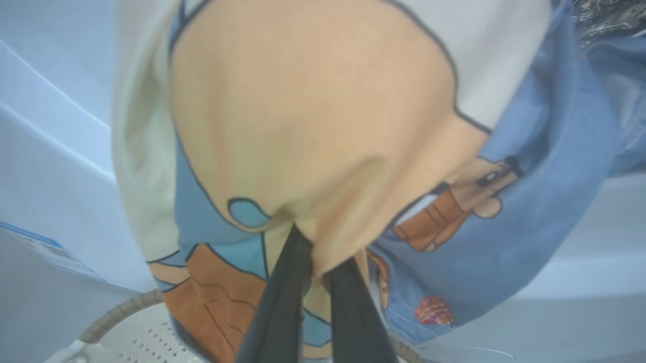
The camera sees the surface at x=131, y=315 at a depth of 6.7in.
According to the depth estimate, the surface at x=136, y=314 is 6.8in from the camera.
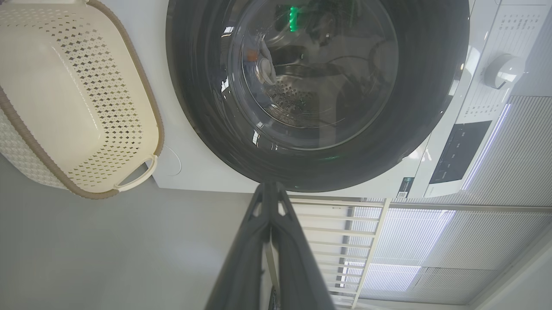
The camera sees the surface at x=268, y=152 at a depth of 17.2in.
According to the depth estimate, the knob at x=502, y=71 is 12.5in from the camera.
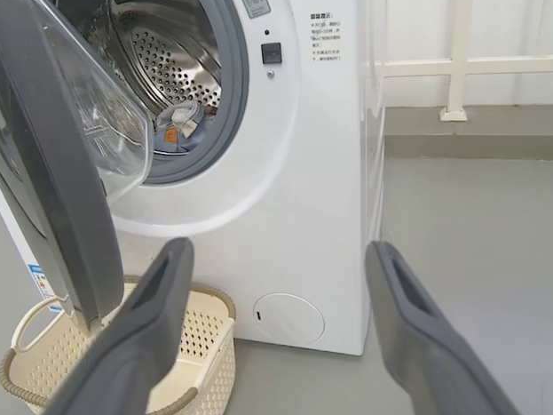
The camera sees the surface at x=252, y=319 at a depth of 25.7in.
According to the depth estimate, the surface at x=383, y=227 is 36.9in from the camera.
